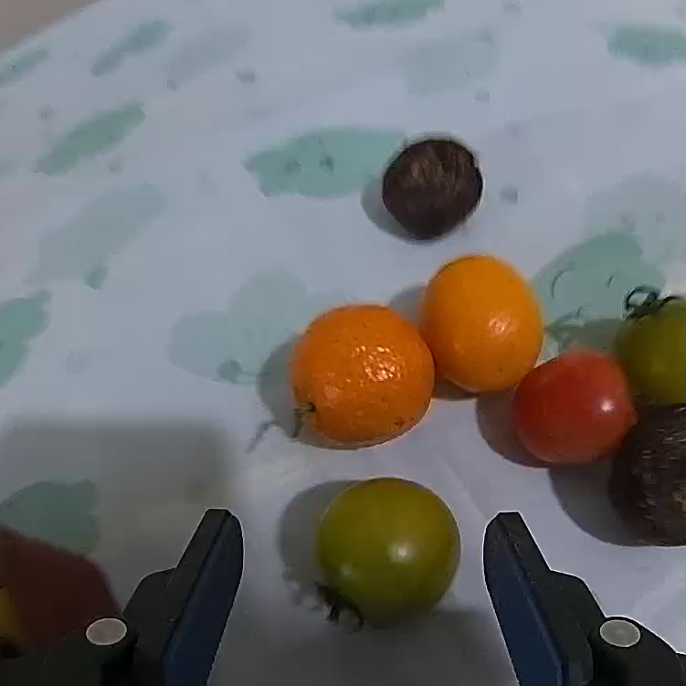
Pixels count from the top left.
Operator: To grasp the green tomato at (385, 534), what opening width is needed? Measure in centimeters. Round it. Just the number.
Robot: 3
Operator: Not the pixel distance, the real one: how far is the dark wrinkled fruit at (675, 460) from the green tomato at (385, 534)? Measure in centimeters. Round it. Just the number.
Robot: 7
Operator: Could you estimate how far the green tomato at (385, 534) is from the camera? Measure in centimeters. Round it. Just the number.
Robot: 12
